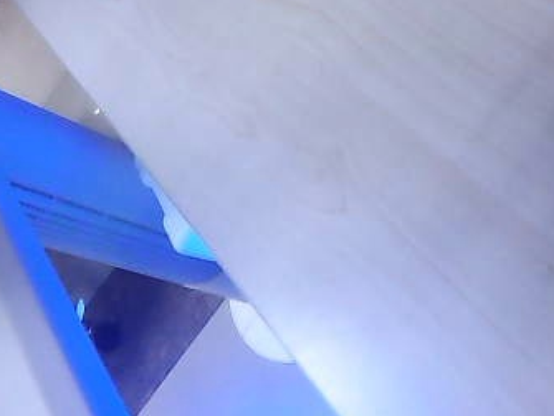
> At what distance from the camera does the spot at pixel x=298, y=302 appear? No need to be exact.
Approximately 12 in.
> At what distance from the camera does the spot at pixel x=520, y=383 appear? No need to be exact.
Approximately 9 in.
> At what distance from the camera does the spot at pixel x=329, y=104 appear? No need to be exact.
Approximately 12 in.
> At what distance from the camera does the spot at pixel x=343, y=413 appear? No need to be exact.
Approximately 10 in.
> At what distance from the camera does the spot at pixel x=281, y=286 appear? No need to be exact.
Approximately 12 in.
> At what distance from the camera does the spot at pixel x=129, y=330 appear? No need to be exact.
Approximately 62 in.
